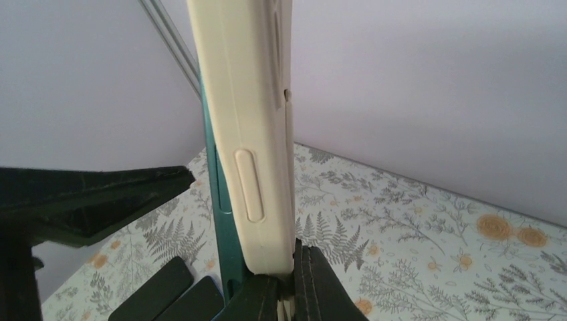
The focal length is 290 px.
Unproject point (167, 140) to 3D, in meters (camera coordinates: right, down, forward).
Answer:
(-0.290, -0.057, 0.708)

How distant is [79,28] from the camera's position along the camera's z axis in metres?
0.518

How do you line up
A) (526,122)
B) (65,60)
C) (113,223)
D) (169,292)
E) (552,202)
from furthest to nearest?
1. (65,60)
2. (169,292)
3. (552,202)
4. (526,122)
5. (113,223)

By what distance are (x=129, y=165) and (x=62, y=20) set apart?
0.991ft

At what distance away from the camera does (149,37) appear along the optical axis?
0.608 meters

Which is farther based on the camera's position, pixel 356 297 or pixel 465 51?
pixel 356 297

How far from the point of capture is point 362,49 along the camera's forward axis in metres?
0.367

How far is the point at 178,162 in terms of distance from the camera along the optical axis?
2.457ft

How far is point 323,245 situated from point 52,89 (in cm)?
55.2

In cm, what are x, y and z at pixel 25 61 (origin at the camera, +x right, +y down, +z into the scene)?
(-43.7, -17.0, 47.8)

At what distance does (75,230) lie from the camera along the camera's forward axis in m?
0.133

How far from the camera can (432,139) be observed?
400 mm

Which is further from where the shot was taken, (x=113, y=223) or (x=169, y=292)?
(x=169, y=292)

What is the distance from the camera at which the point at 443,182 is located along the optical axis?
0.448m

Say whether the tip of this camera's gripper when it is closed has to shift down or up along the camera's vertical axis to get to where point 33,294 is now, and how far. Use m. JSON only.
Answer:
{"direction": "down", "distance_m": 0.023}

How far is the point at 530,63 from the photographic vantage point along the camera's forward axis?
26.3 cm

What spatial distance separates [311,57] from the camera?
43.3 centimetres

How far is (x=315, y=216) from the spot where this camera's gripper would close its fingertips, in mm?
404

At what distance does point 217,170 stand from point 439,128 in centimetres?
38.5

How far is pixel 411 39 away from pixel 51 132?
2.037ft

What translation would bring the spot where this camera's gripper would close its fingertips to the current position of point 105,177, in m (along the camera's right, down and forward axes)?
(-0.077, -0.028, 0.025)

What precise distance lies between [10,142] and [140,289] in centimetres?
34.0

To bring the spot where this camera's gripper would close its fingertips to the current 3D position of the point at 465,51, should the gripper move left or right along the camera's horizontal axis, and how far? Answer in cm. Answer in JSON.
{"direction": "right", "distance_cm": 18.3}

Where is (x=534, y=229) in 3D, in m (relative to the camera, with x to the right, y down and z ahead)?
(0.329, 0.087, 0.374)

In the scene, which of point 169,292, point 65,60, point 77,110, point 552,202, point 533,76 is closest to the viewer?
point 533,76

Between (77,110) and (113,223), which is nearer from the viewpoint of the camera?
(113,223)

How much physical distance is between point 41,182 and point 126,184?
1.16 inches
